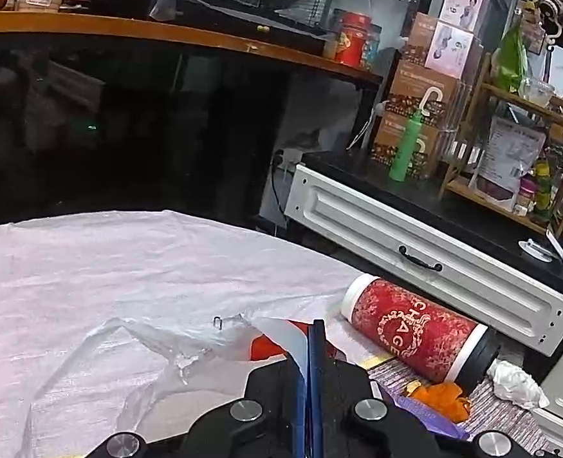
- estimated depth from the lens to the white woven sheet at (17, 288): 364 mm
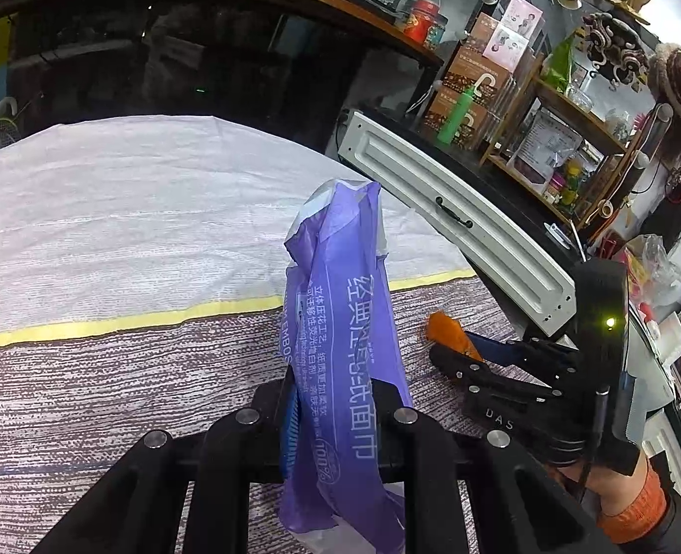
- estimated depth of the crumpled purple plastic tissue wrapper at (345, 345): 87 mm
